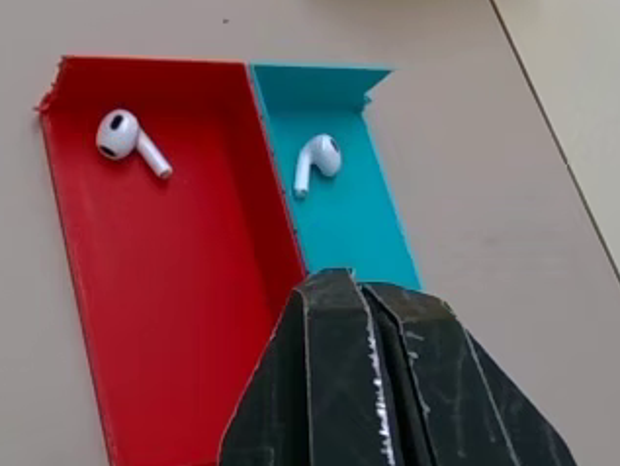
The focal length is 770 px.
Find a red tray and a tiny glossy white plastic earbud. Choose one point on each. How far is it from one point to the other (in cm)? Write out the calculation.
Red tray: pixel (184, 263), depth ≈ 28.5 cm
Tiny glossy white plastic earbud: pixel (118, 136), depth ≈ 28.1 cm
Gap in the image plane ≈ 5.2 cm
Depth gap = 28.5 - 28.1 = 0.4 cm
Total distance = √(gap in the image plane² + depth gap²) = √(5.2² + 0.4²) = 5.2 cm
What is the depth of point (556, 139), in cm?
42.3
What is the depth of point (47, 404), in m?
0.246
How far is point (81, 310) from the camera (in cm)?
26.2
